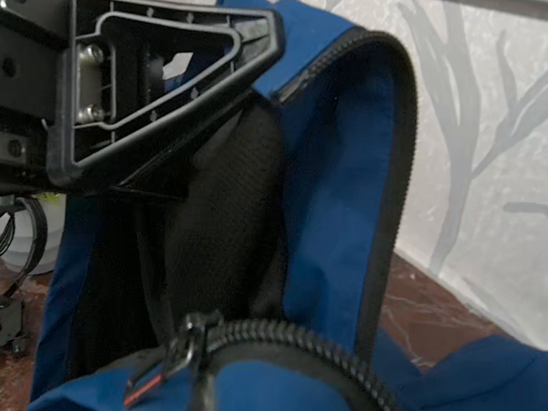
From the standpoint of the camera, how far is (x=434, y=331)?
2.006 feet

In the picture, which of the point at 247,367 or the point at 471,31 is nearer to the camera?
the point at 247,367

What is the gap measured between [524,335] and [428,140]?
10.60 inches

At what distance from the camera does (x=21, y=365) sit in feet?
1.53

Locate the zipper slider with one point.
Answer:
(185,337)

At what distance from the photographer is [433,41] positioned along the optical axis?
0.65m

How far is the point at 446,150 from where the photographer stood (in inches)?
26.94

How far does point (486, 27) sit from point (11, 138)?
2.006ft

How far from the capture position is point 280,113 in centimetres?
14.8

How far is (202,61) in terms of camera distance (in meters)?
0.16

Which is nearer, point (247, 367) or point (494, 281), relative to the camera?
point (247, 367)

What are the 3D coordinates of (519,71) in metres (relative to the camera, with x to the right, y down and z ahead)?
(0.299, -0.159, 0.583)

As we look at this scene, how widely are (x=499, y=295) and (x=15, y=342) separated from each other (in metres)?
0.61

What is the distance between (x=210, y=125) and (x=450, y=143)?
0.59 meters

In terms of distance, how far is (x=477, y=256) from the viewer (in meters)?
0.69

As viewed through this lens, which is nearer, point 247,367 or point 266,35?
point 247,367

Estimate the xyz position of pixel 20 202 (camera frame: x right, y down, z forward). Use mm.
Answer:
(-114, -1, 191)

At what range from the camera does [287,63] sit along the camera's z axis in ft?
0.44
